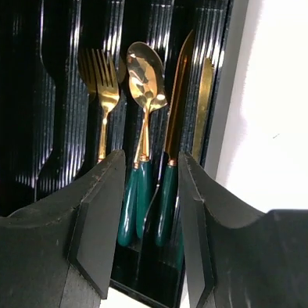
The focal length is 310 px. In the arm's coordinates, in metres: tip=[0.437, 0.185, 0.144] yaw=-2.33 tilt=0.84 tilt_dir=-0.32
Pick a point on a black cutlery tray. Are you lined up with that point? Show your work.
Black cutlery tray: pixel (15, 89)
Spot straight below the gripper: (199, 133)
Offset right in the image ≈ -0.201 m
Offset up in the image ≈ 0.026 m
Image right, in the arm's axes = (cos(yaw), sin(yaw)) = (cos(-2.33), sin(-2.33)) = (-0.688, -0.725)
Image up, in the arm's axes = (-sin(yaw), cos(yaw)) = (0.725, -0.688)
Move = offset right × image right + offset up × image up = -0.201 × (-0.688, -0.725) + 0.026 × (0.725, -0.688) = (0.157, 0.128) m
Goal = tip + move = (0.437, 0.185) + (0.157, 0.128) = (0.594, 0.313) m
Distance to move = √(0.157² + 0.128²) = 0.203 m
Lined up (within 0.02 m)? 0.203 ≥ 0.02, so no
